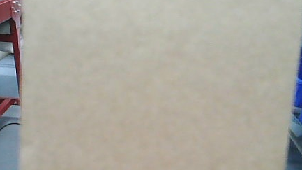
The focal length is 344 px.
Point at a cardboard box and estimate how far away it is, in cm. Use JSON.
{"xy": [158, 129], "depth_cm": 6.8}
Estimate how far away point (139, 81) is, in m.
0.067
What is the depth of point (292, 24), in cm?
6.7
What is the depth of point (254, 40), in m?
0.067
